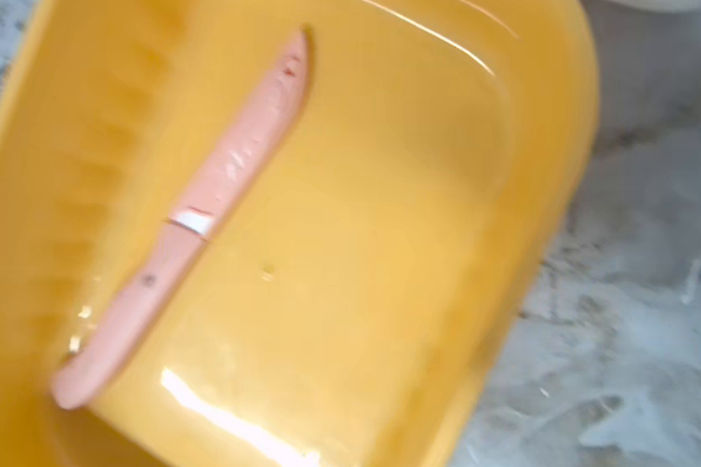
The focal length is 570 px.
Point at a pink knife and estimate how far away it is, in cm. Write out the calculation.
Position in the image: (267, 116)
Edge pixels: (63, 407), (308, 58)
Span in pixels = sqrt((308 - 63)**2 + (407 - 58)**2) = 426 px
Physical span ~ 16.5 cm
Distance = focal length * physical span / span in pixels = 570 * 16.5 / 426 = 22.1 cm
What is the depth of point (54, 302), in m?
0.226
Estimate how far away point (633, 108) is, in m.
0.205
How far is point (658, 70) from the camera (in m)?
0.204
